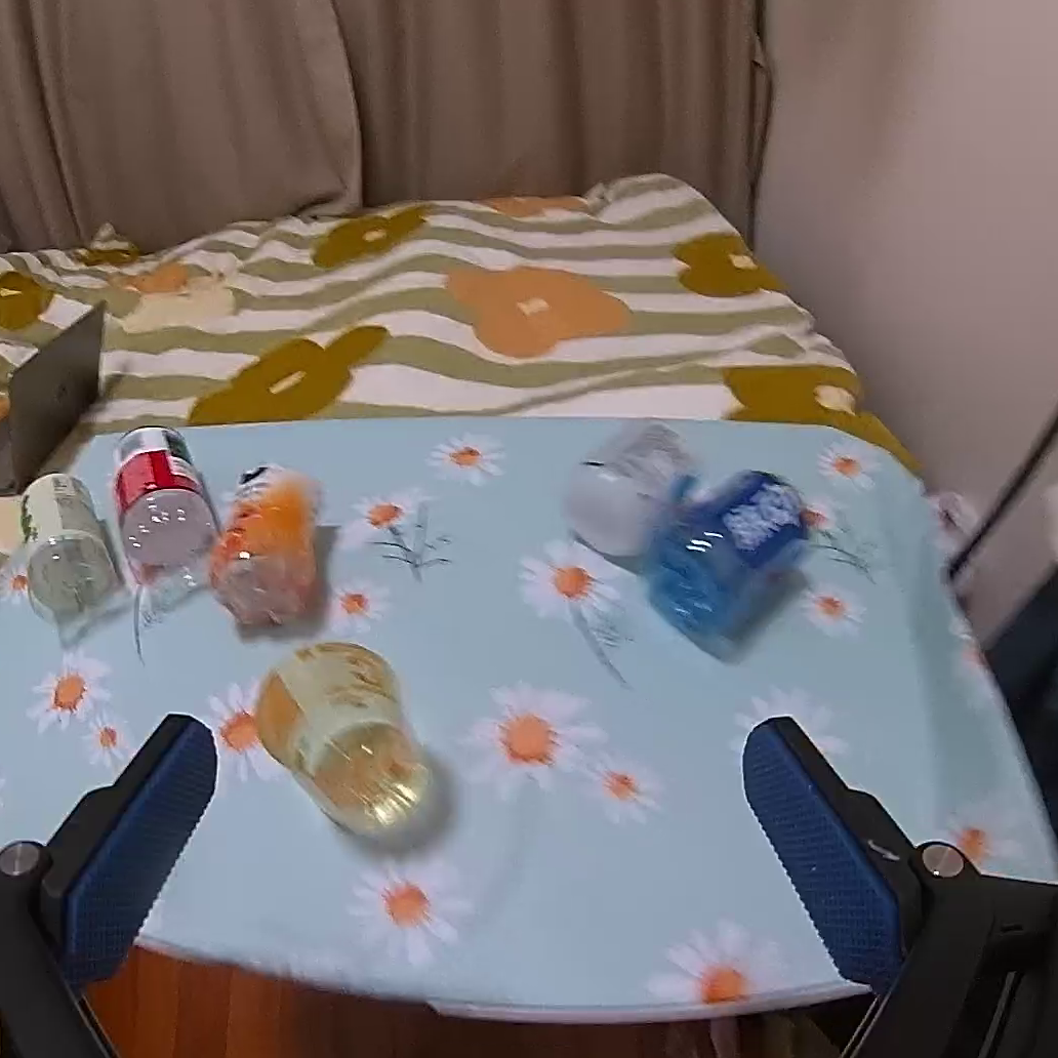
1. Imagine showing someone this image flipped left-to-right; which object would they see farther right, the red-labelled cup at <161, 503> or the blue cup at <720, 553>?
the red-labelled cup
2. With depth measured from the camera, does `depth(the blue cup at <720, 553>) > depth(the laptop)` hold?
no
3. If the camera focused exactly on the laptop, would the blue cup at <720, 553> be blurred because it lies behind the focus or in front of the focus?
in front of the focus
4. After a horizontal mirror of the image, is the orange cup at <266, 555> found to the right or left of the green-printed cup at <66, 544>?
left
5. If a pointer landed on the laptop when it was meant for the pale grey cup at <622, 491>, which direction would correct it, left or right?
right
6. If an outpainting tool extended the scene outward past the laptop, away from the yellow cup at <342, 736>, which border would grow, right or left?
left
